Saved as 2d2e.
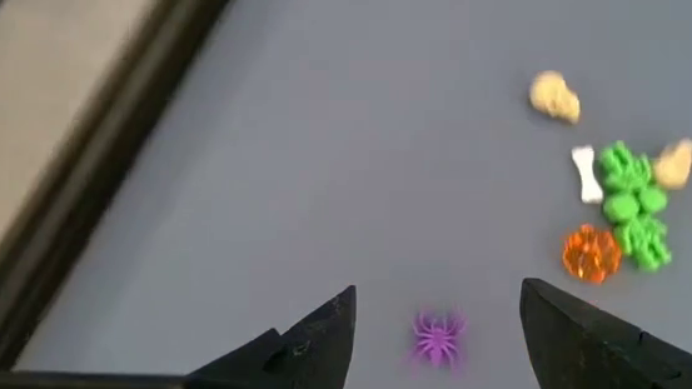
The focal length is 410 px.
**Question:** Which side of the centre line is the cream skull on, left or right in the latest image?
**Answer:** right

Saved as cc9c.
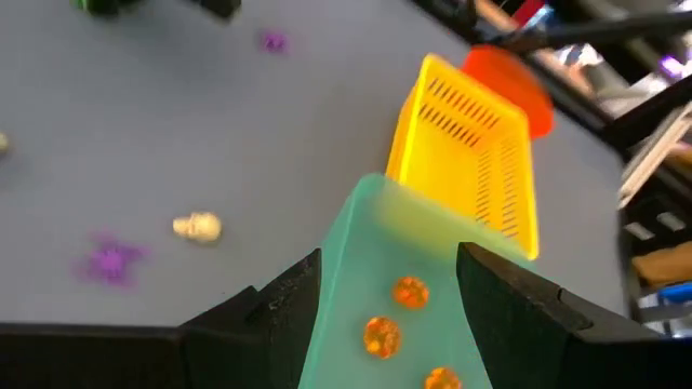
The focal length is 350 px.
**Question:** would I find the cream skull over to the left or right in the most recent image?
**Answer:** left

